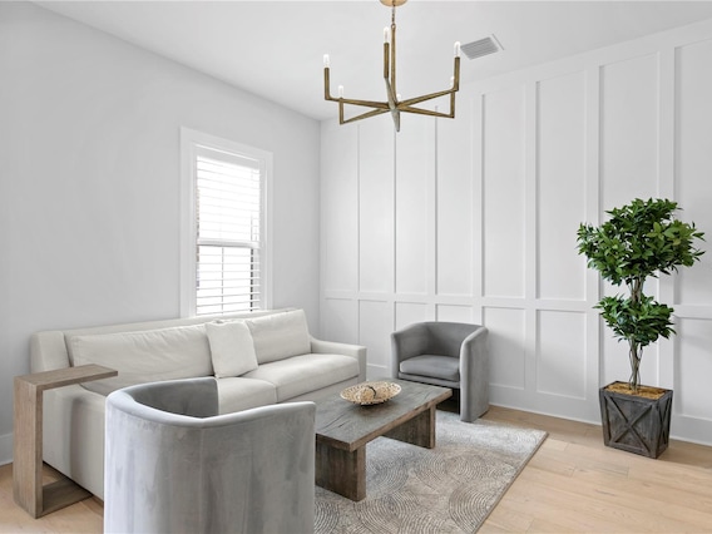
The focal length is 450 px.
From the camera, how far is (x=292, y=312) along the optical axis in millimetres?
4290

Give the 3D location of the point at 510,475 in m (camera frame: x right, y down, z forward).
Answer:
(0.91, 1.23, 2.67)

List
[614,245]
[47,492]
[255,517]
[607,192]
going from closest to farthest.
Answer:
[255,517]
[47,492]
[614,245]
[607,192]

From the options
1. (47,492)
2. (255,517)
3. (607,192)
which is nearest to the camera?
(255,517)

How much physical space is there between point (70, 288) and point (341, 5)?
2.61m

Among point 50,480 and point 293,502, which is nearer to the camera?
point 293,502

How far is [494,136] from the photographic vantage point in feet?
13.2

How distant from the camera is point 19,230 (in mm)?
2843

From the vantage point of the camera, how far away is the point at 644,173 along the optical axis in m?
3.37

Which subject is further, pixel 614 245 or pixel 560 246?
pixel 560 246

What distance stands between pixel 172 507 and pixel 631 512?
87.5 inches

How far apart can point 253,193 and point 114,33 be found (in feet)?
5.52

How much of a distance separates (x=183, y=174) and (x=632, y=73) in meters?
3.60

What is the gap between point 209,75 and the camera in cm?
396

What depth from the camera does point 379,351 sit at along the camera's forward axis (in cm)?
477

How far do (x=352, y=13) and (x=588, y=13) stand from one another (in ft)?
5.19

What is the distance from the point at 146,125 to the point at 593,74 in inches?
139

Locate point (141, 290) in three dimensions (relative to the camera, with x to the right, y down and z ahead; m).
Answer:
(-1.66, 0.18, 3.49)

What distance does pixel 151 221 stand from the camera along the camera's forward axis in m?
3.56

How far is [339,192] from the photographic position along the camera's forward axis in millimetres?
5065

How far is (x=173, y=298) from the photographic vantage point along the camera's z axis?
3.72 meters

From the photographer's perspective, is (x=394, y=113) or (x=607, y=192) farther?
(x=607, y=192)

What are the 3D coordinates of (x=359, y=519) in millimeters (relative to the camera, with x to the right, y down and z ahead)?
(15, 1242, 2225)
